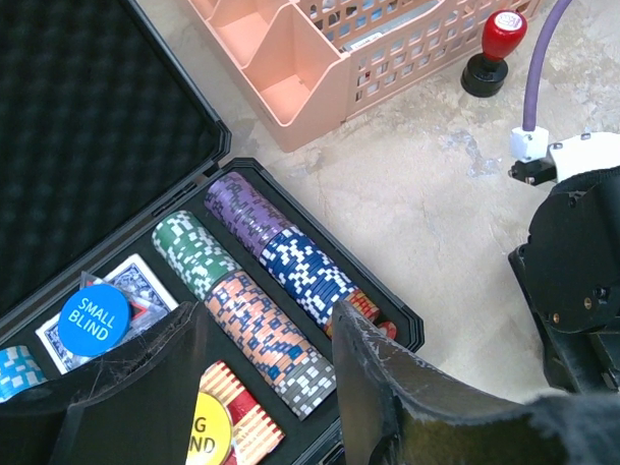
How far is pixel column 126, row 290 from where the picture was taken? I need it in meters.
0.313 m

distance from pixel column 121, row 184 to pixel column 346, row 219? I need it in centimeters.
19.4 cm

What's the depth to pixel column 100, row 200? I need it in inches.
13.6 in

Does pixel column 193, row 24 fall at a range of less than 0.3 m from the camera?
no

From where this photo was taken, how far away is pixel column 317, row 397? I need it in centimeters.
27.2 cm

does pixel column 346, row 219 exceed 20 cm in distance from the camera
yes

